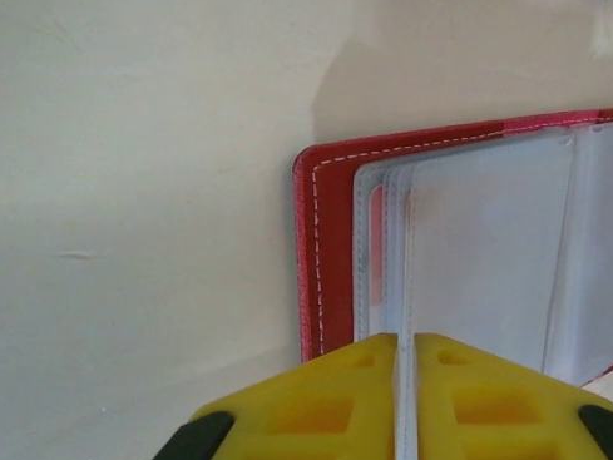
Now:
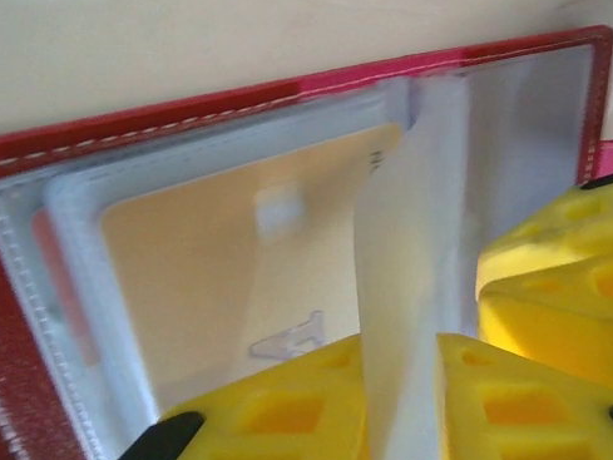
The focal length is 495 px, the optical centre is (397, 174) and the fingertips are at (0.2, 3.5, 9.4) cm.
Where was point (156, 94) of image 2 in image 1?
[419, 122]
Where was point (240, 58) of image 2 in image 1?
[473, 106]
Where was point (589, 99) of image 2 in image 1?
out of view
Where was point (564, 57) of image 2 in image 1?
out of view
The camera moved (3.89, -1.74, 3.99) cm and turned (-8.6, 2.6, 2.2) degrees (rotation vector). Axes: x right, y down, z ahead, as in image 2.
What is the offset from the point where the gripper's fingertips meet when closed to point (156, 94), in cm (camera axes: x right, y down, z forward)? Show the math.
In image 1: (419, 122)
Lens distortion: small
Corrected for the turn = (419, 122) rotated by (8.6, -2.6, -2.2) degrees = (393, 45)
Shift in x = 393 − 156 = 237 px
Pixels from centre = 393 − 397 = -4 px
Depth = (focal length × move right − pixels from centre × move ahead) / shift = (495 × 3.89 − (-4) × 3.99) / 237 = (1925.55 − (-15.96)) / 237 = 1941.51 / 237 = 8.2 cm
Right of the camera = (x − centre x) × depth / focal length = (156 − 397) × 8.2 / 495 = -4.0 cm
Down from the camera = (y − centre y) × depth / focal length = (94 − 174) × 8.2 / 495 = -1.3 cm
From the fingertips = (right, down, depth) − fingertips = (-4.0, -1.3, 8.2) − (0.2, 3.5, 9.4) = (-4.2, -4.8, -1.2) cm
Would closing now pinch that exact spot? no
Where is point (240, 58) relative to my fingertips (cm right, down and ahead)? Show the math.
In image 1: (473, 106)
Lens distortion: small
Corrected for the turn = (473, 106) rotated by (8.6, -2.6, -2.2) degrees = (448, 26)
Shift in x = 448 − 240 = 208 px
Pixels from centre = 448 − 397 = 51 px
Depth = (focal length × move right − pixels from centre × move ahead) / shift = (495 × 3.89 − 51 × 3.99) / 208 = (1925.55 − 203.49) / 208 = 1722.06 / 208 = 8.3 cm
Right of the camera = (x − centre x) × depth / focal length = (240 − 397) × 8.3 / 495 = -2.6 cm
Down from the camera = (y − centre y) × depth / focal length = (58 − 174) × 8.3 / 495 = -1.9 cm
From the fingertips = (right, down, depth) − fingertips = (-2.6, -1.9, 8.3) − (0.2, 3.5, 9.4) = (-2.8, -5.4, -1.1) cm
Would closing now pinch that exact spot? no
